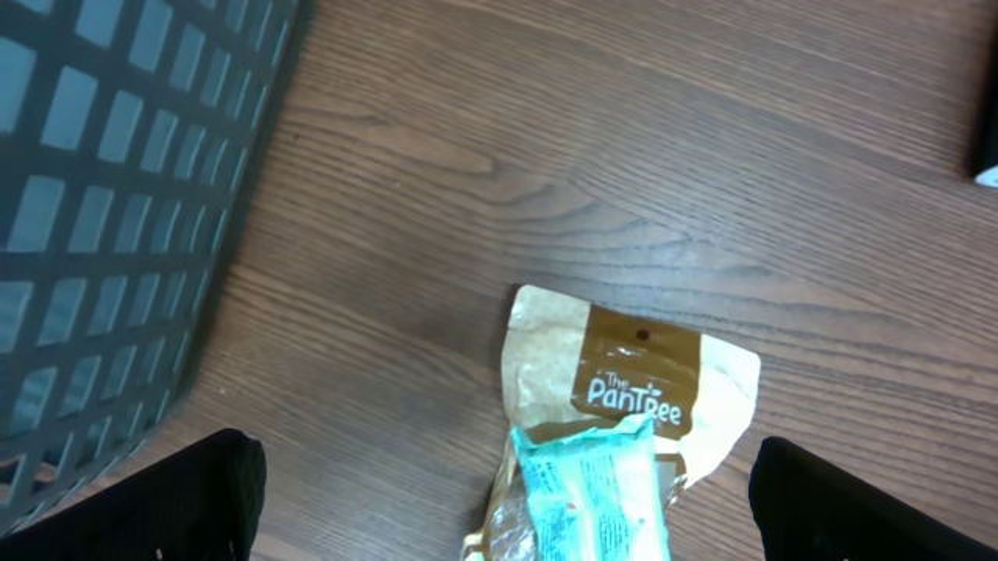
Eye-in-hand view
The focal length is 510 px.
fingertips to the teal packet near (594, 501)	19.6 cm
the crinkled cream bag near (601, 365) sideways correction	right: 5.6 cm
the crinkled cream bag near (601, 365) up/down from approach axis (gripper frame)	down: 9.4 cm
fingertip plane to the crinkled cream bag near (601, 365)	16.3 cm
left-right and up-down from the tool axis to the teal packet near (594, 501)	right: 5.0 cm; down: 14.9 cm
